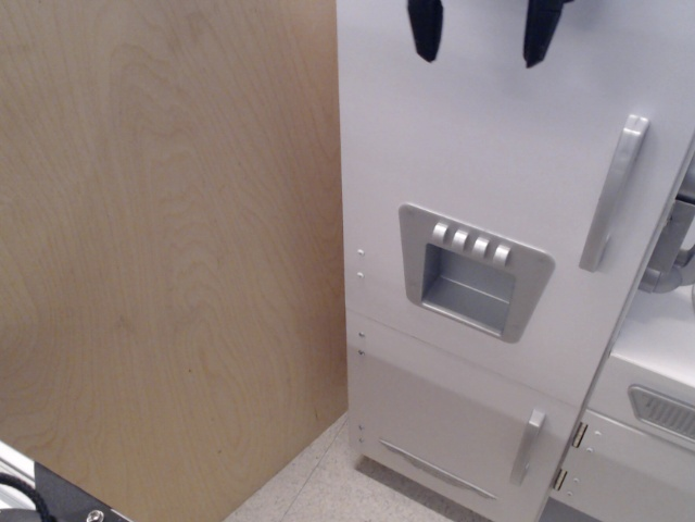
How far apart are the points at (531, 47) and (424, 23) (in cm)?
5.9
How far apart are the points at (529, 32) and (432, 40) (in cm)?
5.1
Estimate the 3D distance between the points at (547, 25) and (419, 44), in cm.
6.8
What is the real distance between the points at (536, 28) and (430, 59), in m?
0.060
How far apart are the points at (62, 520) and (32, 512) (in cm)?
1.3
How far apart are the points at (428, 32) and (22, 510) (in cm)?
29.8
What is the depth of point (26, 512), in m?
0.259
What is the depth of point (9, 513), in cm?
25.9
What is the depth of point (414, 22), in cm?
35.6
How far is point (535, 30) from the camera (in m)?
0.345
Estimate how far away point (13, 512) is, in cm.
25.9
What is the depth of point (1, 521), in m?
0.257
